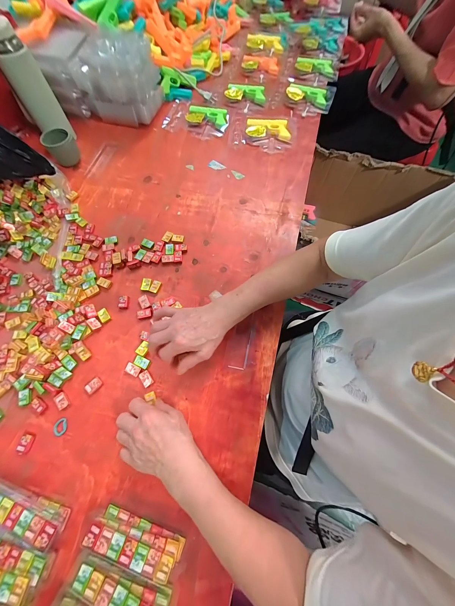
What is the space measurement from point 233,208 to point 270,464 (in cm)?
56.4

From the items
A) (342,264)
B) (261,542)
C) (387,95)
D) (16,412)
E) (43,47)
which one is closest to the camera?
(261,542)

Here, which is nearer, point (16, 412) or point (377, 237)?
point (377, 237)

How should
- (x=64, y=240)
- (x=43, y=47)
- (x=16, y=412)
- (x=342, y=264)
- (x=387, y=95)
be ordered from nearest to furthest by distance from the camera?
1. (x=342, y=264)
2. (x=16, y=412)
3. (x=64, y=240)
4. (x=43, y=47)
5. (x=387, y=95)

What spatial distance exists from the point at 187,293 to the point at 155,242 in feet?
0.455

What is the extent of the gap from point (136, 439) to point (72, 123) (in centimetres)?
80.2

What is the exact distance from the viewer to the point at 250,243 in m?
0.503

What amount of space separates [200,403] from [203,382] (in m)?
0.033

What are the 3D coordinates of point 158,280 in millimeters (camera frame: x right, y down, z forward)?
(-141, -47, 469)

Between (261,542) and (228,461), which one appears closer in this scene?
(261,542)

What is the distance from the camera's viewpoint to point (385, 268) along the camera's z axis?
0.957 ft

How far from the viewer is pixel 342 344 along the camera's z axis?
34.4cm

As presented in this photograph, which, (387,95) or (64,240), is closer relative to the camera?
(64,240)

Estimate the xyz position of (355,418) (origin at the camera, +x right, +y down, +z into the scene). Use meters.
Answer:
(0.142, 0.128, 0.255)

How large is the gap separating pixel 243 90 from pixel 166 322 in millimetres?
725

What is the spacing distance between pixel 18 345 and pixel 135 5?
954 millimetres

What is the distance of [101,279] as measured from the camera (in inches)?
18.27

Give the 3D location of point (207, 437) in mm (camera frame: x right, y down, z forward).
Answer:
(-32, 216, 368)

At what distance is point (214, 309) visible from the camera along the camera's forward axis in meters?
0.370

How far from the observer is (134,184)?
57.2 cm

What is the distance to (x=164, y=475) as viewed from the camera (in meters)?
0.287

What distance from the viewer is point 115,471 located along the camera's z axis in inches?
13.89

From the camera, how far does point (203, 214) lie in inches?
20.94
